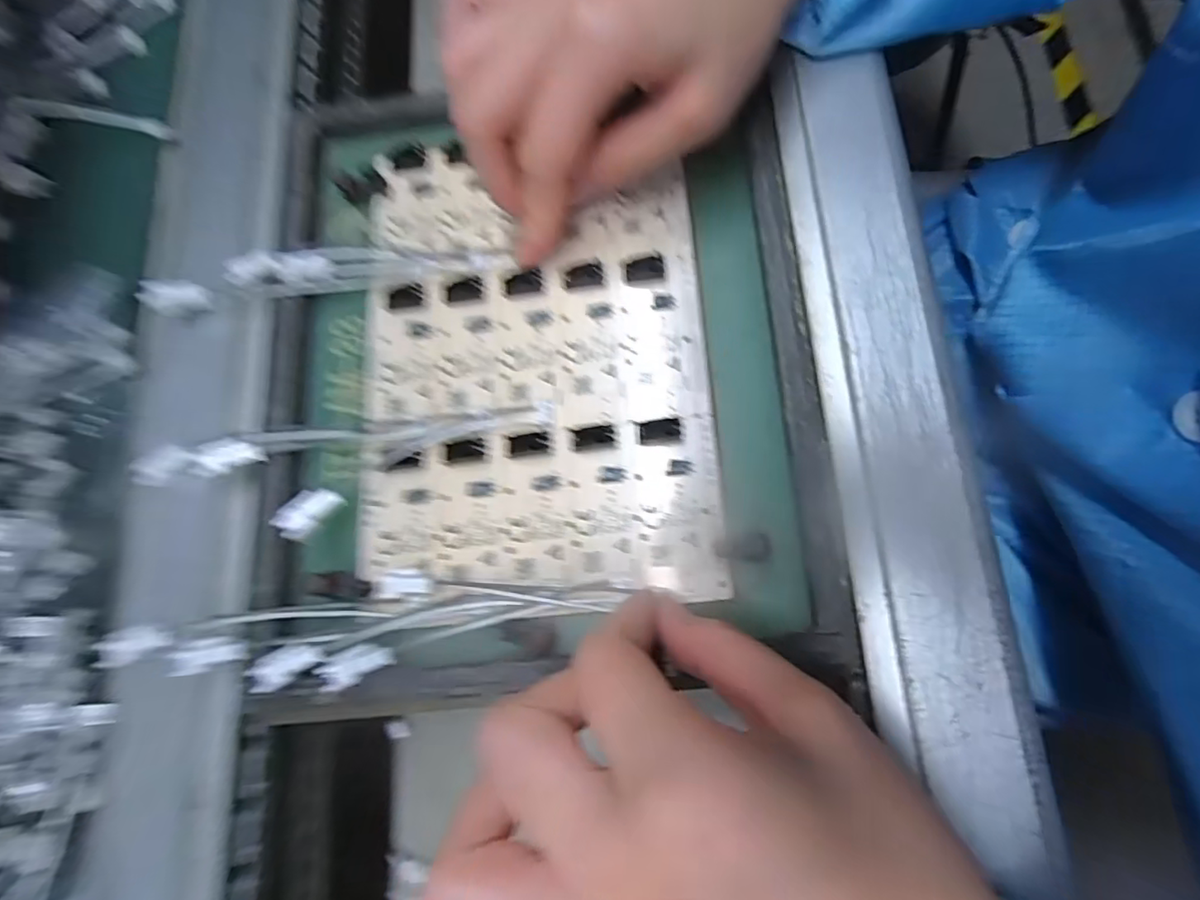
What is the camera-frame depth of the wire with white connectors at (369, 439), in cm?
21.6
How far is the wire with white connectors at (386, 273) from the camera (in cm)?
23.6
